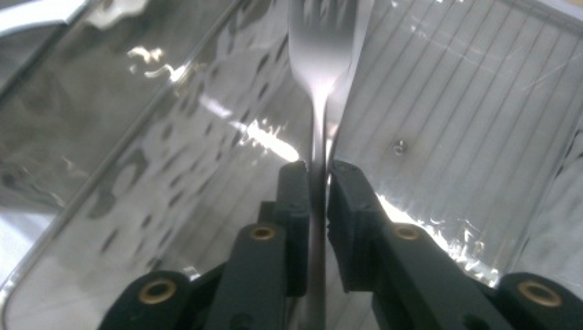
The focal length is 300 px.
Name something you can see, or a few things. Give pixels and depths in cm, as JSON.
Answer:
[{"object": "metal fork", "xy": [321, 41], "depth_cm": 9.0}]

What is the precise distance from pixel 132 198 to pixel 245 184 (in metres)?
0.06

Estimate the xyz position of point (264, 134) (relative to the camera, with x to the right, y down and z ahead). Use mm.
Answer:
(-14, -17, 161)

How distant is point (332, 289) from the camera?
0.14 m

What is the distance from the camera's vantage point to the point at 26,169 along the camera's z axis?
0.354 feet

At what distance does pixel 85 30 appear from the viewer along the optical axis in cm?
9.9

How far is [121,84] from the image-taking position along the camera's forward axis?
0.408ft

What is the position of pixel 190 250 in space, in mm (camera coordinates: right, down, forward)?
(-50, 42, 149)

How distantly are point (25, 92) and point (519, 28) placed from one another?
0.788 feet

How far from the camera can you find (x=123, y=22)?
10.9 centimetres

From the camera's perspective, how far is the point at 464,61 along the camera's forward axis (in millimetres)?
171

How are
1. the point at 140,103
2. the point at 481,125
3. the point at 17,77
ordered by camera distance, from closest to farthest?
the point at 17,77 < the point at 140,103 < the point at 481,125

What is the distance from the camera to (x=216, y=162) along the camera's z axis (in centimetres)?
14.9

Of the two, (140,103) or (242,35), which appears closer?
(242,35)

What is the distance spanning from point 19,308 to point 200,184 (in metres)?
0.08

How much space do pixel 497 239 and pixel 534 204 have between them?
0.092 ft

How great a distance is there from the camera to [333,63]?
9.0cm

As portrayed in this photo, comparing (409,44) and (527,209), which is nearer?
(527,209)
